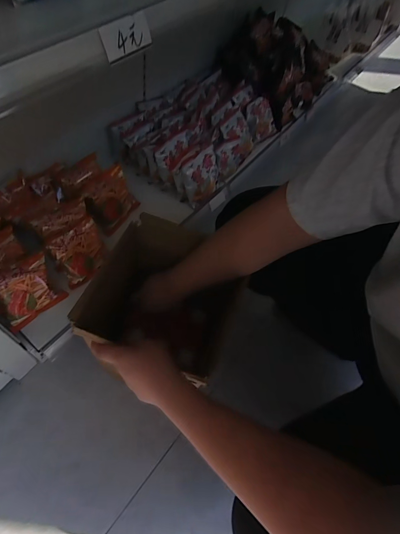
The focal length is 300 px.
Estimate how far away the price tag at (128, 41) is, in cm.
36.3
